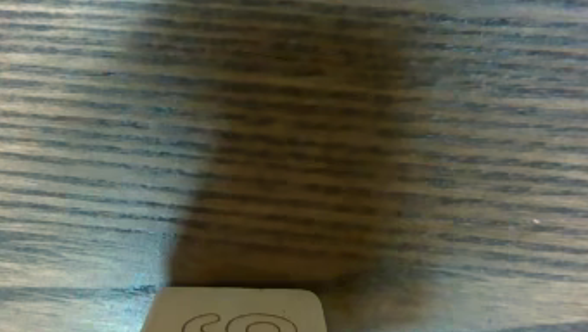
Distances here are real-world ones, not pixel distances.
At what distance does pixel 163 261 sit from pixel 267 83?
0.039 metres

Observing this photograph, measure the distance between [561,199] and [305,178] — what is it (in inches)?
1.64

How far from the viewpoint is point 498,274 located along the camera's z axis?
0.331 ft

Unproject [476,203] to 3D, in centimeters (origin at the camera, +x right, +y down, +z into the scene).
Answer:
(3.0, 0.6, 9.7)

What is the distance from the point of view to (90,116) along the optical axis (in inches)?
3.76

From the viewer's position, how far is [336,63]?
0.092 meters

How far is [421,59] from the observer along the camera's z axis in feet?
0.299

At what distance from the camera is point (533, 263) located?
10.0cm

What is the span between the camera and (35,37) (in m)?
0.092

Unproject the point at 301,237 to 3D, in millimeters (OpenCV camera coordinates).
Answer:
(1, 13, 101)

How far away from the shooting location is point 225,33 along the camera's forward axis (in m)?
0.091

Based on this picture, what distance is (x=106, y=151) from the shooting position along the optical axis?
0.319 feet

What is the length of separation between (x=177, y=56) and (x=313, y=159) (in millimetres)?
29

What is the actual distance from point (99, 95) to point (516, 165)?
70mm

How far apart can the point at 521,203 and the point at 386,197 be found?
0.022 meters

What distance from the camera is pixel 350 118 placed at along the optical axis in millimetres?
94

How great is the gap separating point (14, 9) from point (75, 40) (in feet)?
0.038

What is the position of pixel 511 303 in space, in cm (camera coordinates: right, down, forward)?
(3.8, 2.4, 10.2)
